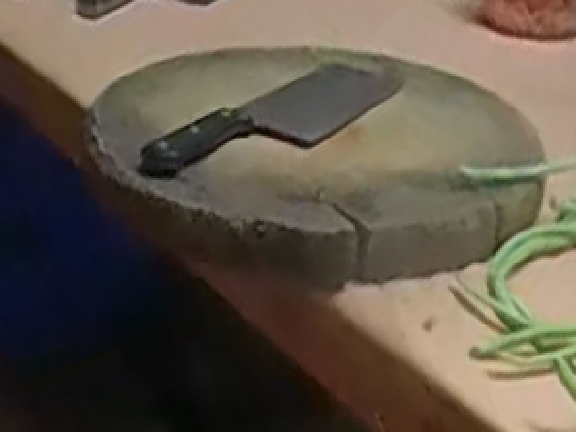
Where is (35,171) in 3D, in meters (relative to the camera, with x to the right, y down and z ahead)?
(-0.273, -0.048, 1.242)

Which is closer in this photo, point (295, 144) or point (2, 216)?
point (295, 144)

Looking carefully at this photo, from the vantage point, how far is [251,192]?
2.944 feet

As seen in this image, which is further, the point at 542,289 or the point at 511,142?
the point at 511,142

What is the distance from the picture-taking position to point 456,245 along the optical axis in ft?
2.67

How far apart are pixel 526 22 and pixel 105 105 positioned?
0.59m

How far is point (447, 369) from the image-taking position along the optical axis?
732 mm

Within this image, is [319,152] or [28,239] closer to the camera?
[319,152]

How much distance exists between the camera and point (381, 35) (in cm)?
131.0

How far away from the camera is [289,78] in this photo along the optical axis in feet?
3.21

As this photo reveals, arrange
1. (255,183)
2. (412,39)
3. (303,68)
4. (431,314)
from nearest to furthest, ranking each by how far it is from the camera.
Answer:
1. (431,314)
2. (255,183)
3. (303,68)
4. (412,39)

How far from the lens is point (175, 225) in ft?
2.80

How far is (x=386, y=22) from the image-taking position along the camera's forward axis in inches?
52.45

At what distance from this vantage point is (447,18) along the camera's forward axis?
1316 mm

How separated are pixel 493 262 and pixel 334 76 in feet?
0.92

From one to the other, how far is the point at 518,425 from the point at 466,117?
30.2 centimetres

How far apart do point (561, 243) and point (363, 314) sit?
6.94 inches

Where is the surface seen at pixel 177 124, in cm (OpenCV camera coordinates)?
(-8.7, -7.1, 90.4)

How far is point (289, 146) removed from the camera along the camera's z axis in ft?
2.98

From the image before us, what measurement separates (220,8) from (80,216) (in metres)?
0.28

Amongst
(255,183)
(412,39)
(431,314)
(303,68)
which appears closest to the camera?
(431,314)

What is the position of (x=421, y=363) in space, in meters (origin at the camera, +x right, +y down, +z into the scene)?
(0.087, 0.096, 0.743)

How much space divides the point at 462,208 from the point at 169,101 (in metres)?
0.25
